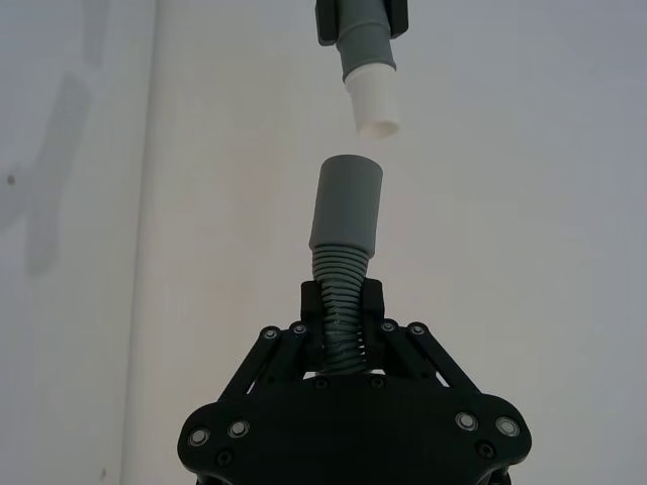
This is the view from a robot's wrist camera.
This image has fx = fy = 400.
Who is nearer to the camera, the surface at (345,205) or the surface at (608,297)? The surface at (345,205) is nearer.
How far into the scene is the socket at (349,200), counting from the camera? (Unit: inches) It's 6.4 inches away.
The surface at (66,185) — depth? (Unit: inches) About 10.3 inches.
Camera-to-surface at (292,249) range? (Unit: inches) Its depth is about 17.8 inches.
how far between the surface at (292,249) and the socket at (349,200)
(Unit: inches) Looks like 11.6 inches.
